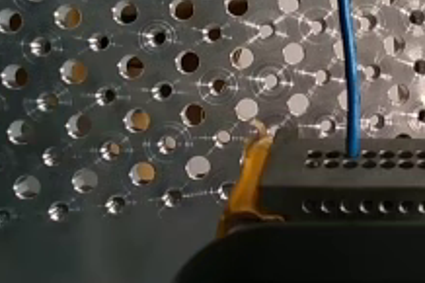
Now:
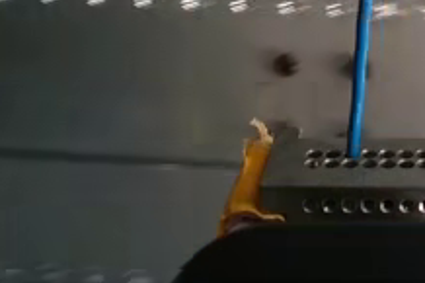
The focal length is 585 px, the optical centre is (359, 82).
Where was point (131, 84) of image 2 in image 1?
out of view
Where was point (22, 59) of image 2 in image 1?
out of view
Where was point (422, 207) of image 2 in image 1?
moved
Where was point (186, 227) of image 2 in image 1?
out of view
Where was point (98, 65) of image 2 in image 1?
out of view
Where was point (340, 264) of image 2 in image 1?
on the gripper
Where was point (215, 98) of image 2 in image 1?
out of view
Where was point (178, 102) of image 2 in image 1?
out of view
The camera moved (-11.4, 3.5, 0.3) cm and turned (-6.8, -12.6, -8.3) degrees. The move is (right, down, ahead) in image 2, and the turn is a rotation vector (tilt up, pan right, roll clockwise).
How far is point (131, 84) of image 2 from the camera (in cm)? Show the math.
In image 1: out of view, so can't triangulate
Depth by eye ≈ 24.8 cm
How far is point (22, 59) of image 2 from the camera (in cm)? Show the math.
In image 1: out of view, so can't triangulate
Depth by eye ≈ 25.0 cm
